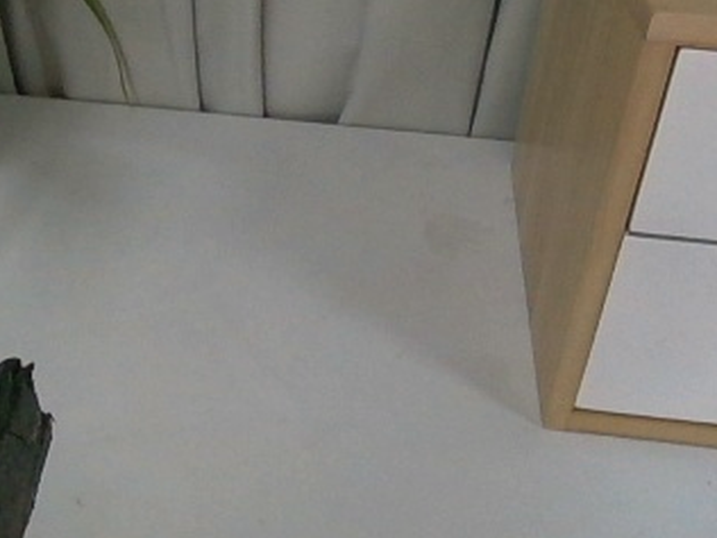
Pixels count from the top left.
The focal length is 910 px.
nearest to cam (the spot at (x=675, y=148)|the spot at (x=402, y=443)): The spot at (x=675, y=148)
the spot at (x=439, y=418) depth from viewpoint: 0.452 m
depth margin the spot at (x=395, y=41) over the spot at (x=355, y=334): 0.145 m
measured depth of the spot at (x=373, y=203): 0.609 m
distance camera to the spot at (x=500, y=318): 0.519 m
